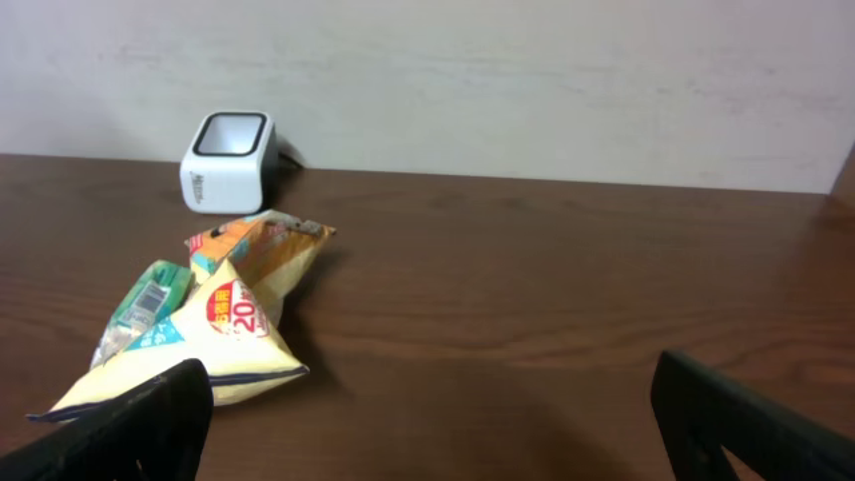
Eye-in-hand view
**Which is closer to the manipulator's fingertips, the snack bag at (218, 332) or the teal packet?
1: the snack bag 2: the teal packet**
1

